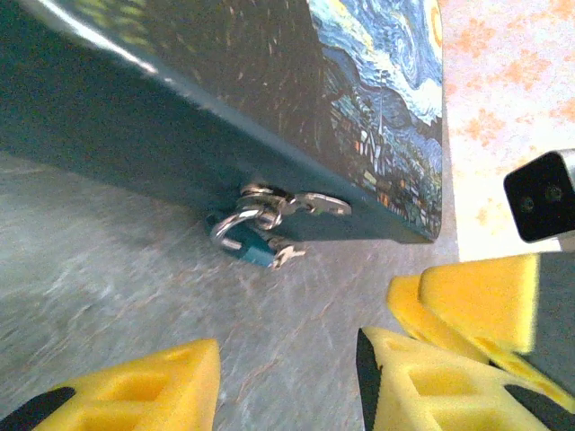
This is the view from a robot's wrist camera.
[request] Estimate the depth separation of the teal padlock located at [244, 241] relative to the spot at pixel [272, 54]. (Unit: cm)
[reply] 6.0
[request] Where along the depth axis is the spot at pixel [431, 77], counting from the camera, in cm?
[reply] 16.4
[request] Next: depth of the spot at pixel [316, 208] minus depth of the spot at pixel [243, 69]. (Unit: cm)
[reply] 4.2
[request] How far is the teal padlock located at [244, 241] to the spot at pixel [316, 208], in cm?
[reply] 3.7
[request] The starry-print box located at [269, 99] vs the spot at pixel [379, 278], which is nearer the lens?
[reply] starry-print box located at [269, 99]
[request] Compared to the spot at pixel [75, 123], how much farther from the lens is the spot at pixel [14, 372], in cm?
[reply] 2.5
